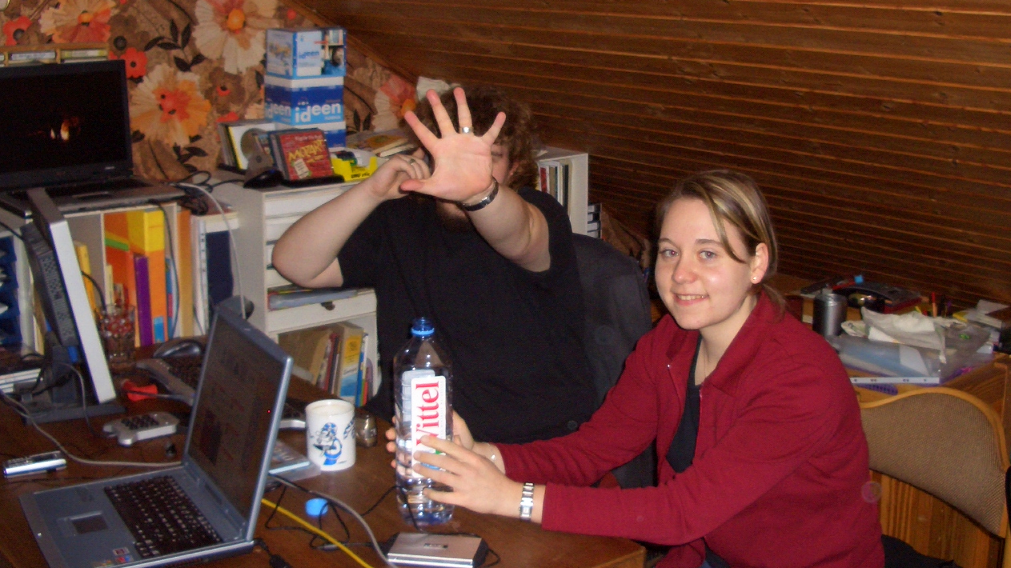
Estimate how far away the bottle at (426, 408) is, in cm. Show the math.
Opposite edges: (423, 317), (422, 526)
Physical size ≈ 32.8 cm
Size in pixels = √((423 - 422)² + (526 - 317)²) = 209 px
Focal length ≈ 1300 px
Distance from the camera = focal length × physical size / size in pixels = 1300 × 32.8 / 209 = 204.0 cm
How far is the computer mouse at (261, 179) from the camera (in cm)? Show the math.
Opposite edges: (245, 177), (283, 177)
Physical size ≈ 8.4 cm
Size in pixels = 283 - 245 = 38 px
Distance from the camera = focal length × physical size / size in pixels = 1300 × 8.4 / 38 = 287.4 cm
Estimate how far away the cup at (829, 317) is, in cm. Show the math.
Opposite edges: (828, 288), (828, 340)
Physical size ≈ 12.1 cm
Size in pixels = 340 - 288 = 52 px
Distance from the camera = focal length × physical size / size in pixels = 1300 × 12.1 / 52 = 302.5 cm
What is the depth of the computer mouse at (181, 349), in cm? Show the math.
Opposite edges: (155, 349), (205, 346)
Physical size ≈ 11.0 cm
Size in pixels = √((205 - 155)² + (349 - 346)²) = 50 px
Distance from the camera = focal length × physical size / size in pixels = 1300 × 11.0 / 50 = 286.0 cm
